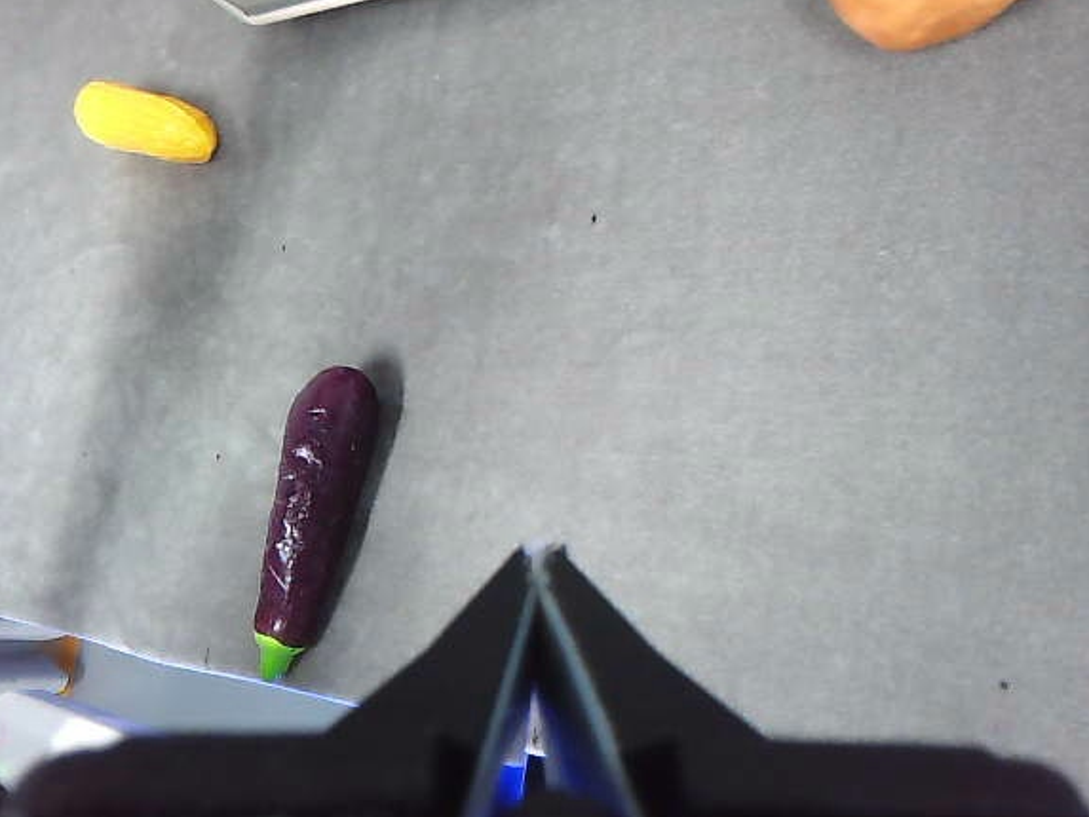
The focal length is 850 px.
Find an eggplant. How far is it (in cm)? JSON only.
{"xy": [333, 413], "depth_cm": 44.2}
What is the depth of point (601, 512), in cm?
39.9
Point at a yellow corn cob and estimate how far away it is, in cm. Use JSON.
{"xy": [122, 118], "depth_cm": 56.7}
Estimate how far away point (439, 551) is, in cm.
43.7
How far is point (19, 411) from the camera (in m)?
0.634
